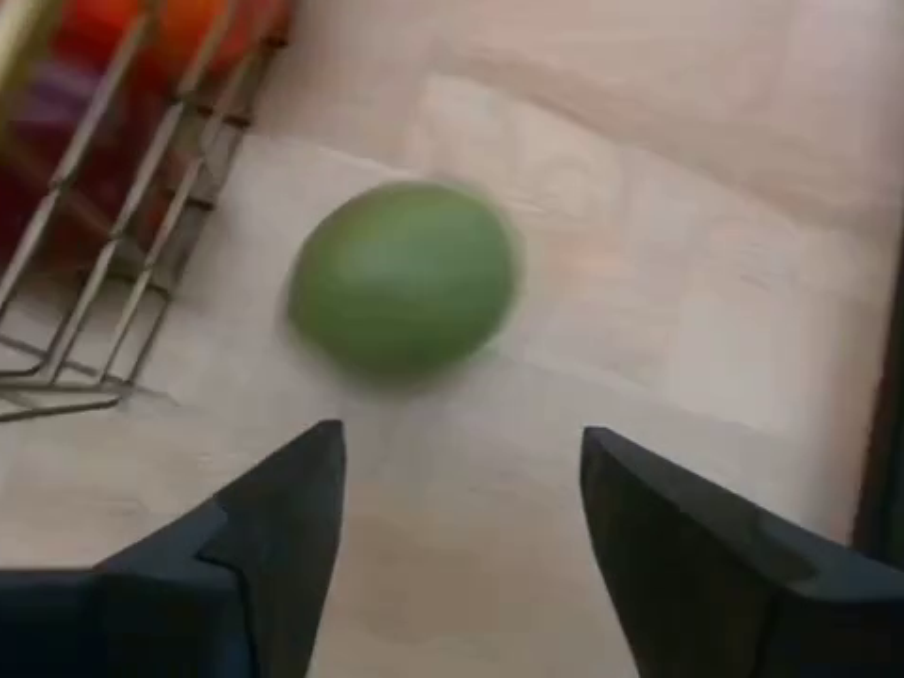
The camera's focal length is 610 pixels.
1. Tell me the width of the round green fruit in the real world.
A: 5.6 cm
B: 3.0 cm
C: 10.2 cm
D: 18.7 cm
A
2. distance camera the round green fruit
A: 14.1 cm
B: 57.7 cm
C: 7.0 cm
D: 28.6 cm
A
